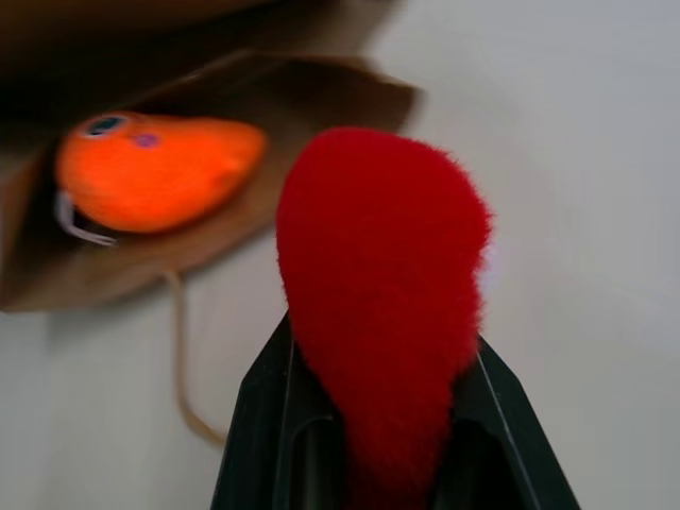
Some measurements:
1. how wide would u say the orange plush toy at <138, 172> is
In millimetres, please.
55 millimetres
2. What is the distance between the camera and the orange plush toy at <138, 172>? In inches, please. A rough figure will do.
7 inches
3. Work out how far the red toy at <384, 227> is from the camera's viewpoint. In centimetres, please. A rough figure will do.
6 centimetres
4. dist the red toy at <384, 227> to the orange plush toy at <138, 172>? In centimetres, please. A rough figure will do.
16 centimetres
